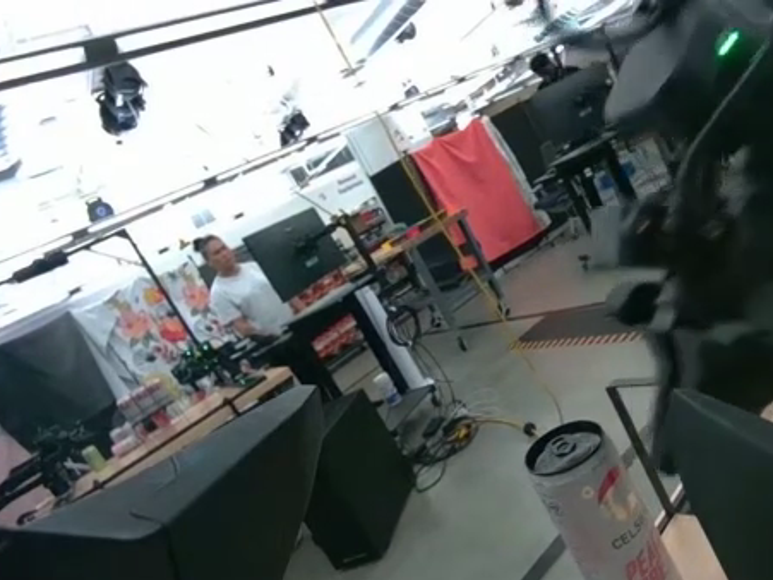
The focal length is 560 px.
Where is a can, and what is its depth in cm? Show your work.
Position in the image: (583, 486)
Edge pixels: (570, 550), (647, 509)
Size in pixels = √((647 - 570)² + (550 - 509)²) = 87 px
True size ≈ 5.4 cm
Depth = focal length × true size / size in pixels = 560 × 5.4 / 87 = 34.8 cm
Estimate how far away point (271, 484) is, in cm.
8.2
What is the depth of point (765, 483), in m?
0.08
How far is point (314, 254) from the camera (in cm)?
345.3
